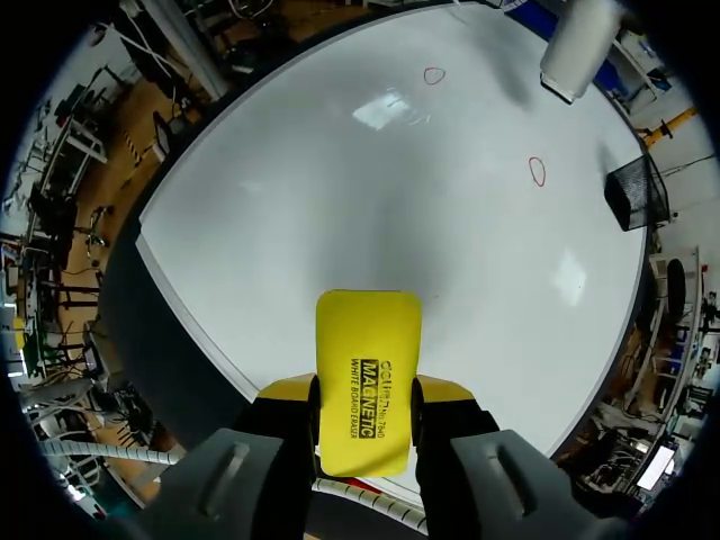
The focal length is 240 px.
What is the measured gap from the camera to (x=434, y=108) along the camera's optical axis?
19.2 cm

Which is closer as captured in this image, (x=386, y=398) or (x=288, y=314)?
(x=386, y=398)

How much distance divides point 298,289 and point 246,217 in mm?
80

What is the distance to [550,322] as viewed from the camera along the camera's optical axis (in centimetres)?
17.8

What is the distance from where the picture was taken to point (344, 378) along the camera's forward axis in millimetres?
100

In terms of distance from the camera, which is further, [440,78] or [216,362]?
[440,78]

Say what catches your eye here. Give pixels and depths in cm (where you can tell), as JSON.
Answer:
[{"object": "eraser", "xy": [368, 379], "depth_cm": 10.0}, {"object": "black mesh holder", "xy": [626, 191]}, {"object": "probe", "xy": [576, 46]}]

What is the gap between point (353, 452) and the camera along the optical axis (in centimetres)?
9.7

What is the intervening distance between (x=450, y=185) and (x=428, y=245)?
60 mm

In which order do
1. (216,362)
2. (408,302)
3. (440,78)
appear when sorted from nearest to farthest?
(408,302) → (216,362) → (440,78)

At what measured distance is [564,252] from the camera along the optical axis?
7.16 inches

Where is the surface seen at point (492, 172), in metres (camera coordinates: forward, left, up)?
(0.187, -0.120, 0.097)

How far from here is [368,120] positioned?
0.625 feet

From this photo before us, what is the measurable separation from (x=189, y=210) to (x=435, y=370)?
0.905ft

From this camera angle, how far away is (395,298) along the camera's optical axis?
0.105 meters

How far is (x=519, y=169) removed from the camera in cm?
18.7

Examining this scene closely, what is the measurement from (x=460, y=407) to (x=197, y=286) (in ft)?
0.734

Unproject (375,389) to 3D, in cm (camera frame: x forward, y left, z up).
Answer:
(10.0, -0.4, -5.2)
